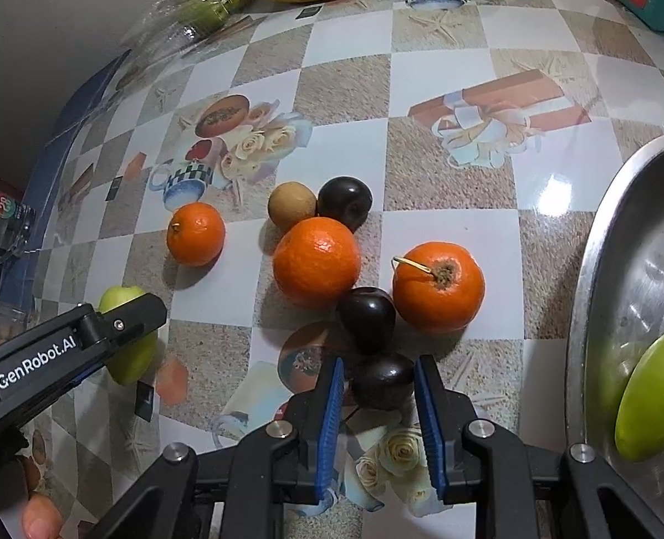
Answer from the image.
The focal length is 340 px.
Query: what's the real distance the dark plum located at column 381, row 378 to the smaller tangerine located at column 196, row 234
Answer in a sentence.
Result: The dark plum located at column 381, row 378 and the smaller tangerine located at column 196, row 234 are 122 millimeters apart.
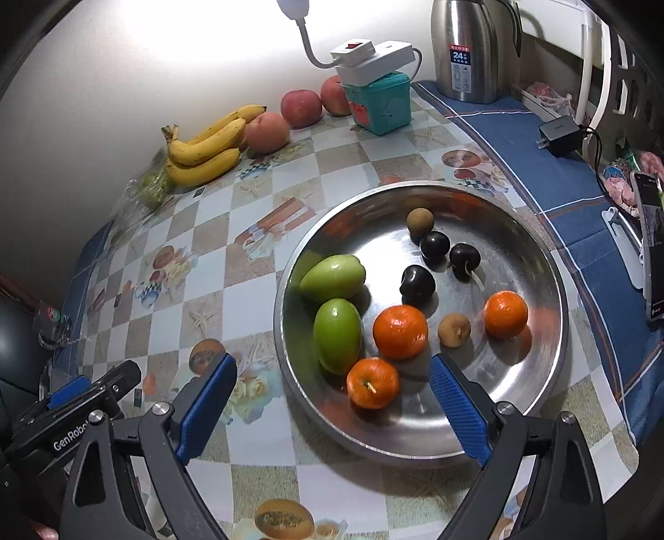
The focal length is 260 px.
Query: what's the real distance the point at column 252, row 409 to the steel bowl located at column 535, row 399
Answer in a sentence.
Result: The point at column 252, row 409 and the steel bowl located at column 535, row 399 are 223 millimeters apart.
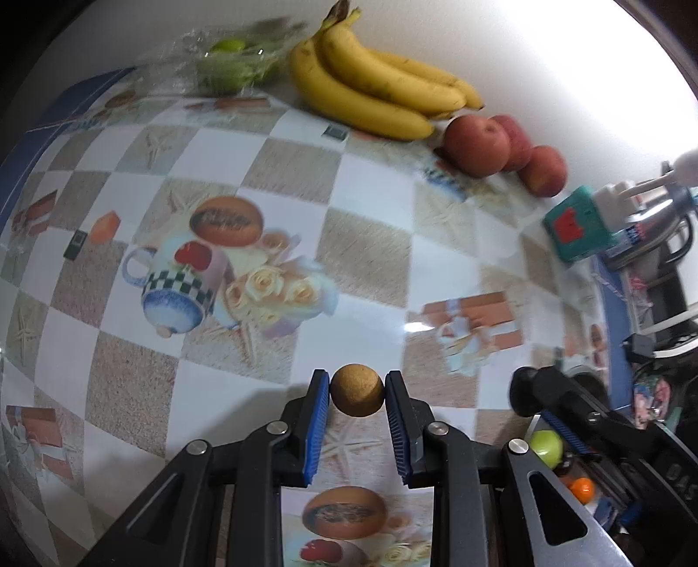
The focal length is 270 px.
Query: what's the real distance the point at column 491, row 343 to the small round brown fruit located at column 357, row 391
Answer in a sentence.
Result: The point at column 491, row 343 and the small round brown fruit located at column 357, row 391 are 135 millimeters apart.
